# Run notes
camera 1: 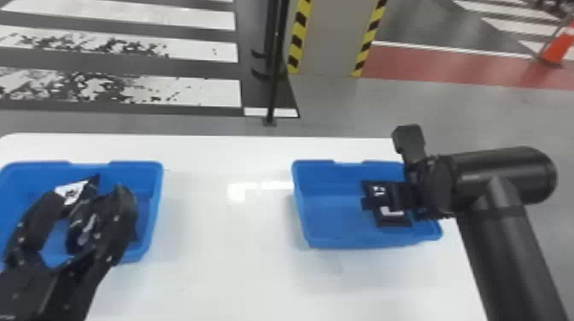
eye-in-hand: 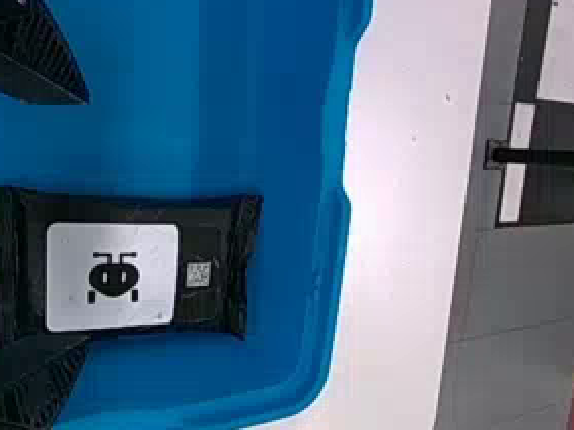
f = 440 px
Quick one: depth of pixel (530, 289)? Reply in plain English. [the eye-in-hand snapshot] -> The camera is 175.6cm from pixel (530, 289).
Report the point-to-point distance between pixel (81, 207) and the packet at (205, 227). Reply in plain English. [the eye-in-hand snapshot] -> About 6.7cm.
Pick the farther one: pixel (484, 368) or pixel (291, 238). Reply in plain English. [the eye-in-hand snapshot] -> Pixel (484, 368) sits farther back.
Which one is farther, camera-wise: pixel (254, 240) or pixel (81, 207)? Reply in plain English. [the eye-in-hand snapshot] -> The more distant is pixel (254, 240).
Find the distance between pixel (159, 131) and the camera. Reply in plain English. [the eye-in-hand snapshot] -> Pixel (159, 131) sits about 24.5cm away.
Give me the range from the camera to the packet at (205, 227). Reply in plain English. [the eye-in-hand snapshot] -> I'd say 24.7cm.
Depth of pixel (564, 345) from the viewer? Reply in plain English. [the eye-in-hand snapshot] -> It's roughly 193.9cm from the lens.
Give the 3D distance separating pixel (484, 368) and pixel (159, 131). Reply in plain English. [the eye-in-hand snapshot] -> Best guess: 176.2cm.
